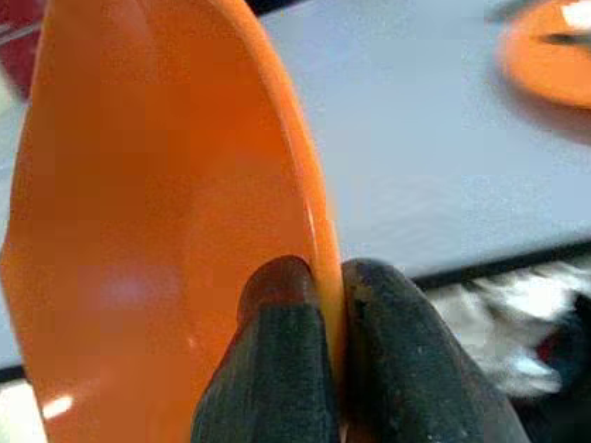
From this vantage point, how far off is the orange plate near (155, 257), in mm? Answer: Roughly 191 millimetres from the viewpoint.
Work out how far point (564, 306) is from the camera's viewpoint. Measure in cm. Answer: Around 78.7 centimetres.
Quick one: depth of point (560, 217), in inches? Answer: Close to 10.0 inches.
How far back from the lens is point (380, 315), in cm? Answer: It's roughly 7.3 centimetres from the lens.
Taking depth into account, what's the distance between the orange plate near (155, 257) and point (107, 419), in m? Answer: About 0.061 metres, straight-line.
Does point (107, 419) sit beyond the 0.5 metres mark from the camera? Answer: No
